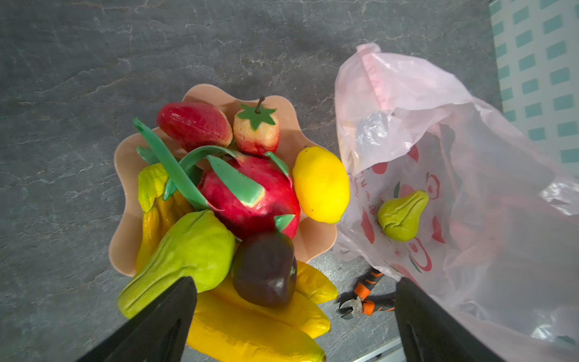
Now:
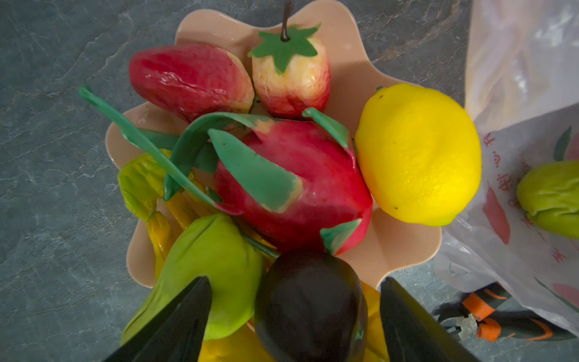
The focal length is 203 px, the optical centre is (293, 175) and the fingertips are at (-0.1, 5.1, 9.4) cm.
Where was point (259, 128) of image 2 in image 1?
[239, 158]
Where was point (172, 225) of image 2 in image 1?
[160, 219]
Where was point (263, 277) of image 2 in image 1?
[236, 248]
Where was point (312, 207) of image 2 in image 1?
[269, 206]
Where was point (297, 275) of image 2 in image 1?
[261, 240]
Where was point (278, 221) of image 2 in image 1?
[248, 213]
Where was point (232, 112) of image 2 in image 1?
[221, 146]
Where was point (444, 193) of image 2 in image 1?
[333, 201]
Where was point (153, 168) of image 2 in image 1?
[161, 175]
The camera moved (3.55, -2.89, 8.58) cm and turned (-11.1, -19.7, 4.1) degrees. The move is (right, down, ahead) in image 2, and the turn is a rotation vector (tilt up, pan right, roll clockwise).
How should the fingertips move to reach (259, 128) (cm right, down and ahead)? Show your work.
Same point in image 1: (239, 158)
Lens distortion: small
With the camera's turn undone = (239, 158) rotated by (11.1, 19.7, -4.1) degrees = (307, 120)
Disparity in x = 307 - 259 = 48 px
Pixels from centre = 307 - 293 = 14 px
Depth = (focal length · move right - pixels from centre · move ahead) / disparity = (203 · 3.55 - 14 · 8.58) / 48 = (720.65 - 120.12) / 48 = 600.53 / 48 = 12.5 cm
Right of the camera ≈ -2.1 cm
Down from the camera ≈ -2.7 cm
Offset = (right, down, depth) - fingertips = (-2.1, -2.7, 12.5) - (-0.1, 5.1, 9.4) = (-2.0, -7.8, 3.1) cm
Between the fingers? no
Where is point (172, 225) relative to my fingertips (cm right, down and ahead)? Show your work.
Same point in image 1: (160, 219)
Lens distortion: small
With the camera's turn undone = (160, 219) rotated by (11.1, 19.7, -4.1) degrees = (248, 181)
Disparity in x = 248 - 172 = 76 px
Pixels from centre = 248 - 293 = -45 px
Depth = (focal length · move right - pixels from centre · move ahead) / disparity = (203 · 3.55 - (-45) · 8.58) / 76 = (720.65 - (-386.1)) / 76 = 1106.75 / 76 = 14.6 cm
Right of the camera ≈ -8.8 cm
Down from the camera ≈ 3.4 cm
Offset = (right, down, depth) - fingertips = (-8.8, 3.4, 14.6) - (-0.1, 5.1, 9.4) = (-8.7, -1.7, 5.2) cm
Between the fingers? no
